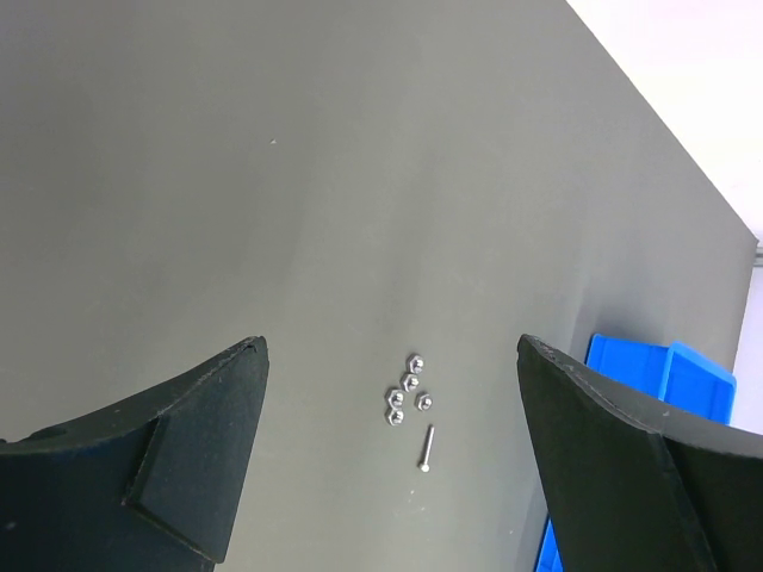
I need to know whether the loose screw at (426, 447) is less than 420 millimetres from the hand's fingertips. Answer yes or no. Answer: yes
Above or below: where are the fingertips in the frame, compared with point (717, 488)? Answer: above
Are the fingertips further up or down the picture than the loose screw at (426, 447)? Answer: up
